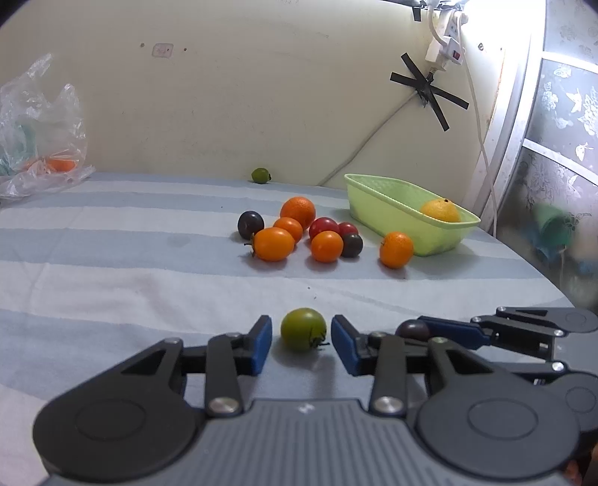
In the depth comparison of the spot at (190, 108) and the spot at (140, 371), the closer one is the spot at (140, 371).
The segment joining the spot at (116, 117) and the spot at (450, 365) has a length of 521 mm.
In this photo, of the spot at (116, 117) and the spot at (450, 365), the more distant one is the spot at (116, 117).
The distance from the camera to the spot at (238, 275) is 213 mm.
The distance between the camera and the spot at (331, 184) comes out to 537 mm.
The z-distance from the camera to the spot at (286, 102) is 424 mm.
